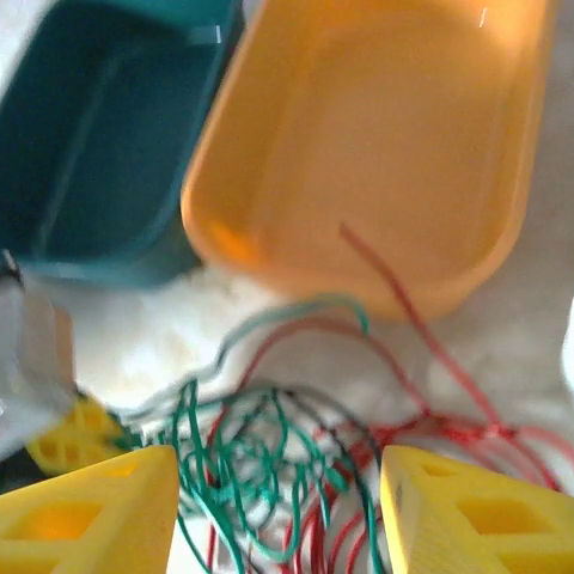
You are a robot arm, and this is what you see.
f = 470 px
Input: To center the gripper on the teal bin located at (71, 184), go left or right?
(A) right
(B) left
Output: (B)
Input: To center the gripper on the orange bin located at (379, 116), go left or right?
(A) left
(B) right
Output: (B)
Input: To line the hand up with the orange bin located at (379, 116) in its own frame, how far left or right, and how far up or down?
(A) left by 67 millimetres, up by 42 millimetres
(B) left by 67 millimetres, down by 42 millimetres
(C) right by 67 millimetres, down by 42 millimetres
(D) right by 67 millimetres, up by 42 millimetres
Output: (D)
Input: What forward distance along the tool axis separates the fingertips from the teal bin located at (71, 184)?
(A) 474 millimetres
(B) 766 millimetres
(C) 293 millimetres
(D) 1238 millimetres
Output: (C)
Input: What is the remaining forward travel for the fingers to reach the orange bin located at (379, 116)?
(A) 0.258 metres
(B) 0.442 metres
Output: (A)
